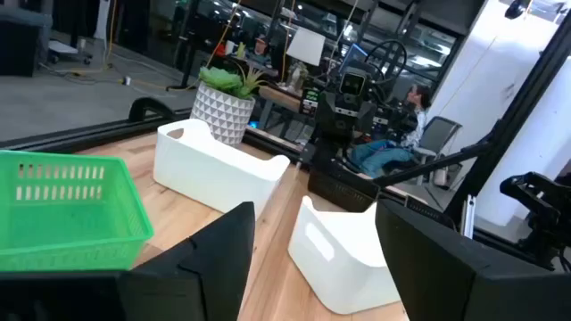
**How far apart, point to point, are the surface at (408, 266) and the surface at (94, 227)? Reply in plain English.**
Measured point to point, the surface at (408, 266) and the surface at (94, 227) are 0.33 m apart.

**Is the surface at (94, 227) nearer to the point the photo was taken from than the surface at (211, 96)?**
Yes.

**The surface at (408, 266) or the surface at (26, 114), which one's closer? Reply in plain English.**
Comparing the surface at (26, 114) with the surface at (408, 266), the nearer to the camera is the surface at (408, 266).

